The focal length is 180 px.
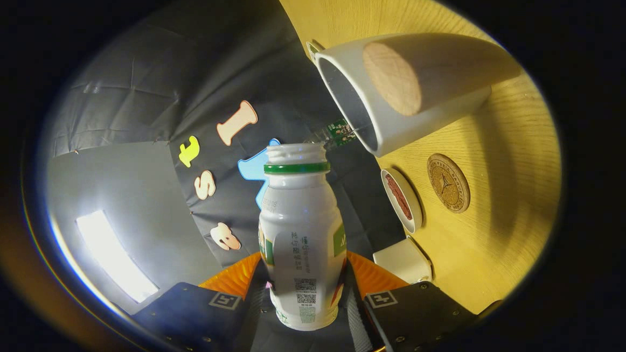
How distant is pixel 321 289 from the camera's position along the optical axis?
0.300ft

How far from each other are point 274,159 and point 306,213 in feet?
0.122

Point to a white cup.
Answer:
[395, 131]

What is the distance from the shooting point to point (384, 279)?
82 millimetres

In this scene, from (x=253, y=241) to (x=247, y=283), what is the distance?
83.7 cm

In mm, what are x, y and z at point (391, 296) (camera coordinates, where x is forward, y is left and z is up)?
(59, -39, -66)

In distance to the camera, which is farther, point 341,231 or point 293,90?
point 293,90

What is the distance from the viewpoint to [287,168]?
3.53 inches

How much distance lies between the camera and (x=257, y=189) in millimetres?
777

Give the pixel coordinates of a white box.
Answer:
(403, 260)

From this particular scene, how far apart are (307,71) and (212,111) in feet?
1.802

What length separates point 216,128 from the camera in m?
0.797

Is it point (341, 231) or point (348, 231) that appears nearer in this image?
point (341, 231)

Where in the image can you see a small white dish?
(402,200)

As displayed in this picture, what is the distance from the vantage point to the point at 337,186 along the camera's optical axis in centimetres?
67.9

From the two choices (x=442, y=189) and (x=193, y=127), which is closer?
(x=442, y=189)

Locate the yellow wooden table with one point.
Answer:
(500, 234)

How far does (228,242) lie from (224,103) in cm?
87.3

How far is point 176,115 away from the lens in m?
0.760

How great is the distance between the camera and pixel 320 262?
3.52 inches

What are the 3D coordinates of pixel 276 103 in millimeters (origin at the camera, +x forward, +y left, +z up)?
(711, 160, 373)

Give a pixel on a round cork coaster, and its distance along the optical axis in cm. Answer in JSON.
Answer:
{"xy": [448, 183], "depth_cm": 17.4}

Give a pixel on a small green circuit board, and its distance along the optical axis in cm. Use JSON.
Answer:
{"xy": [339, 132], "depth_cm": 43.1}
